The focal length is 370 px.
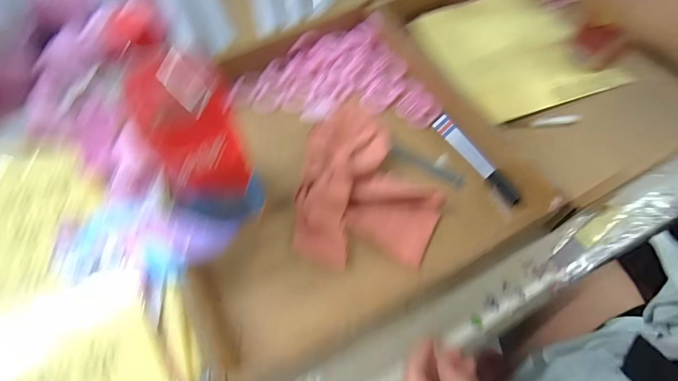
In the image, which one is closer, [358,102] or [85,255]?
[85,255]

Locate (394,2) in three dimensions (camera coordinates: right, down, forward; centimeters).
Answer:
(7.9, -26.8, 52.0)

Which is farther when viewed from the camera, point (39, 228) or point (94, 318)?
point (39, 228)

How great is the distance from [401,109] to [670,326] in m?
0.327

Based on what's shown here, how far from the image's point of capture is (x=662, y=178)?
406 mm

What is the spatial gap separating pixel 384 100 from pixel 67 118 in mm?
362

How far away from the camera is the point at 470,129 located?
1.422 feet

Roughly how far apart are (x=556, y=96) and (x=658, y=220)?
0.598 feet

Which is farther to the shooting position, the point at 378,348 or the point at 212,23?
the point at 212,23

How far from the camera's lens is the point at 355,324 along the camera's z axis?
1.087 feet

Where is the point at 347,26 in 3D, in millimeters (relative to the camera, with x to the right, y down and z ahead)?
(13, -230, 513)

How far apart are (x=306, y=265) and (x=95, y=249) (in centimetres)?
19.4

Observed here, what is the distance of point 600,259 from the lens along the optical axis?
1.233 ft

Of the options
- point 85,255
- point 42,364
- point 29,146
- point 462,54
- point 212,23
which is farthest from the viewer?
point 212,23

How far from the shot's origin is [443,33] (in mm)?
532

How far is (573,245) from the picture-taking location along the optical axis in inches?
15.24

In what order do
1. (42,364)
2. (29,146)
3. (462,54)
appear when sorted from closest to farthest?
(42,364) < (29,146) < (462,54)

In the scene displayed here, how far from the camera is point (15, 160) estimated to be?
377mm

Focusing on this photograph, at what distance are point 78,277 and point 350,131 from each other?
0.300 metres

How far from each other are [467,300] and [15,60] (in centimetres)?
56.1

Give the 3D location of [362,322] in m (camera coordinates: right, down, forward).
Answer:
(0.021, 0.121, 0.333)

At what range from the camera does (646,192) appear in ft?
1.350

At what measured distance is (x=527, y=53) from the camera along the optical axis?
0.522 metres
